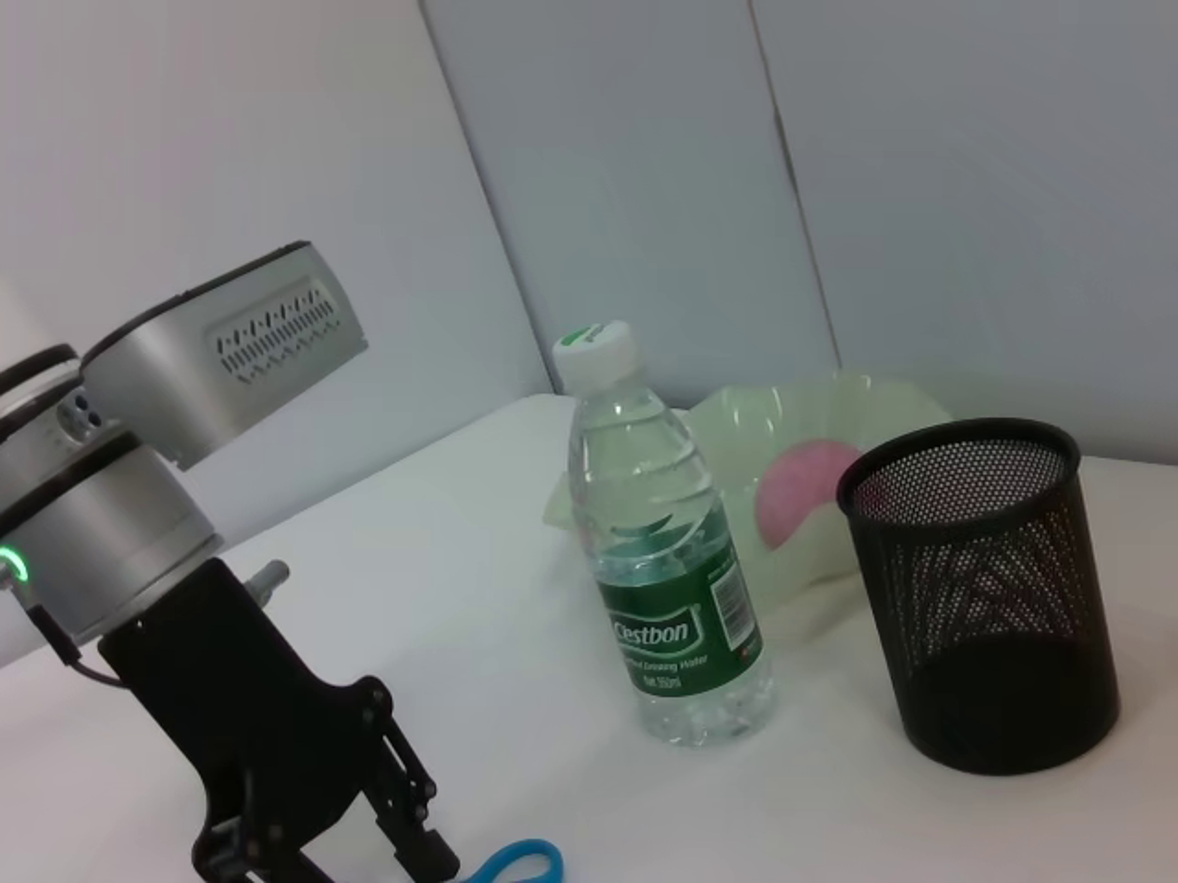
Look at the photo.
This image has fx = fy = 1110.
Query: How wide is the bottle at (x=667, y=571), for grasping purposes? Measure in inches.
Result: about 2.3 inches
Query: What's the physical length of the bottle at (x=667, y=571)? Measure in inches.
Result: about 7.1 inches
